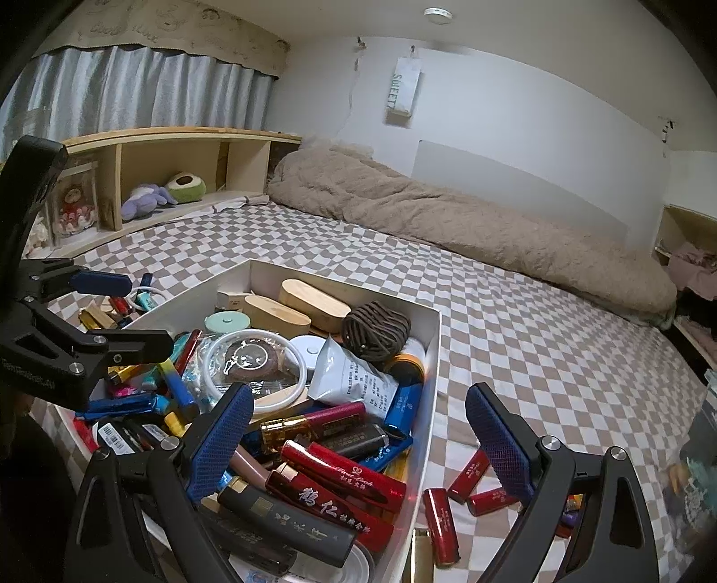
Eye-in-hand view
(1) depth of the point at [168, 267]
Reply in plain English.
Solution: Looks like 48.7 centimeters.
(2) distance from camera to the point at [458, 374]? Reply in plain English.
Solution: The depth is 38.9 centimeters.
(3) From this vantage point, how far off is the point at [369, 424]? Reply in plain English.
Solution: Somewhere near 19.0 centimeters.
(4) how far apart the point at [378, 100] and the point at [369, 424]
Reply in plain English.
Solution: approx 140.4 centimeters
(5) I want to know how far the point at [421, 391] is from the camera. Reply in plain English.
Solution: 24.5 centimeters or so.
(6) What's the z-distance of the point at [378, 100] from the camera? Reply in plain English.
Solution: About 106.5 centimeters.
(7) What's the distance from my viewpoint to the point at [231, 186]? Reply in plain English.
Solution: Looks like 112.7 centimeters.
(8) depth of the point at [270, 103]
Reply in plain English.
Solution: It's about 121.4 centimeters away.
